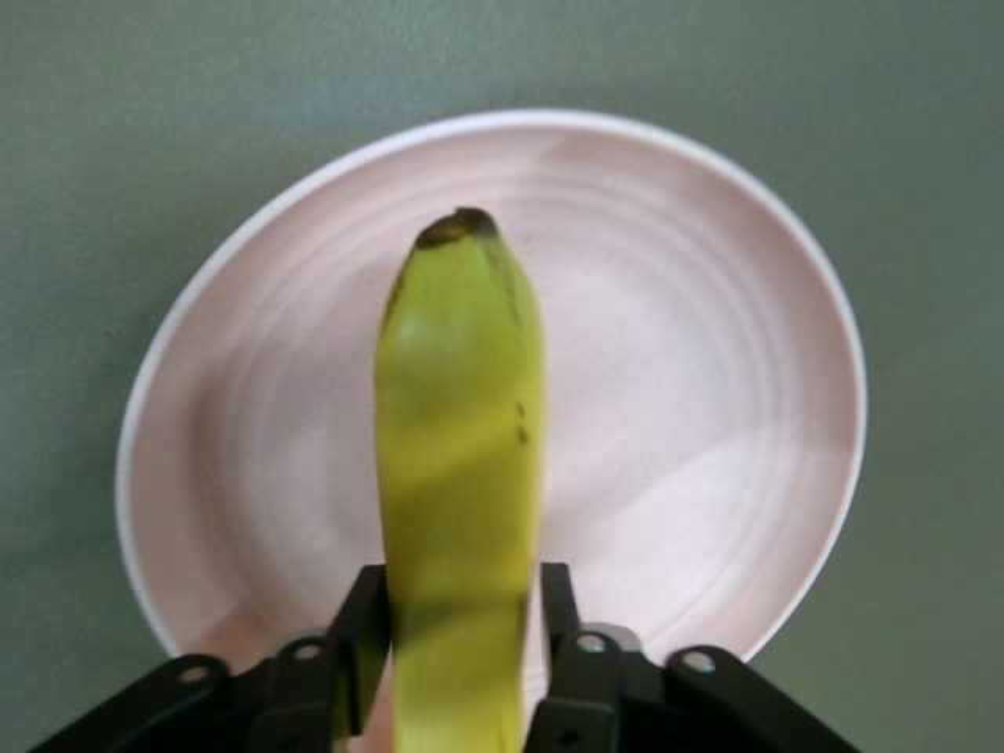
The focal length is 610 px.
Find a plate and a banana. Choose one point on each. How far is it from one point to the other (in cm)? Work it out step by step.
Plate: pixel (706, 364), depth ≈ 17.1 cm
Banana: pixel (458, 369), depth ≈ 11.0 cm
Gap across the image ≈ 6.5 cm
Depth gap = 17.1 - 11.0 = 6.1 cm
Straight-line distance = √(gap across the image² + depth gap²) = √(6.5² + 6.1²) = 8.9 cm
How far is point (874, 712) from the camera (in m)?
0.259
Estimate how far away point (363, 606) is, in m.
0.137
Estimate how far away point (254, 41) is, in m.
0.131
